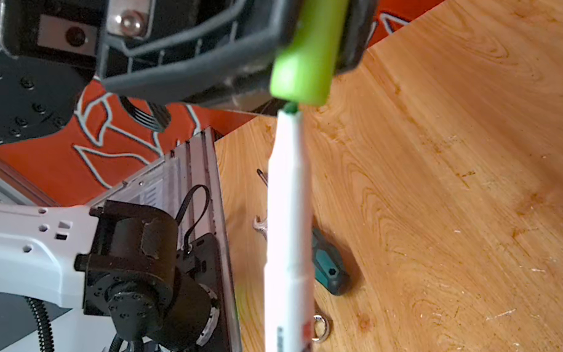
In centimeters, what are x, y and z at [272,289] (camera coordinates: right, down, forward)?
(-0.2, 2.0, 8.0)

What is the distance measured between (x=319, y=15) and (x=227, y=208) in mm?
470

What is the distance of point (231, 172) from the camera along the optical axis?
0.571 m

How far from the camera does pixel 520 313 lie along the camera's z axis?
30.3 cm

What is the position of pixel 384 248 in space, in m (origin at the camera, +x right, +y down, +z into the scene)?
(0.095, 0.063, 0.387)

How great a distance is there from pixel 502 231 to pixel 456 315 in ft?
0.258

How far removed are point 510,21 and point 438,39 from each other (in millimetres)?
84

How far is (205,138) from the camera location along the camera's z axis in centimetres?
65.5

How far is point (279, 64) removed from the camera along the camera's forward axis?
7.4 centimetres

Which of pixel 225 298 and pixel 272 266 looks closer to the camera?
pixel 272 266

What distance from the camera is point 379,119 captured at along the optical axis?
0.493m

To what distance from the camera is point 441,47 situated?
51.7 centimetres

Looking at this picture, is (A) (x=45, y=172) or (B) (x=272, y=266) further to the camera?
(A) (x=45, y=172)

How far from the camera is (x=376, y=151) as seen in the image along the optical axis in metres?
0.466

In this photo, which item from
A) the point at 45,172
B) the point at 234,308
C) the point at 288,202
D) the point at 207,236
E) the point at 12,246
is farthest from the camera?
the point at 45,172

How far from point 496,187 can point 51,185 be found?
63.9 cm

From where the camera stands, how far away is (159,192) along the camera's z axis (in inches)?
24.52

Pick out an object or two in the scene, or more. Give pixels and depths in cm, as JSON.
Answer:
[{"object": "thin white-barrelled marker pen", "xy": [287, 247], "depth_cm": 7.7}]
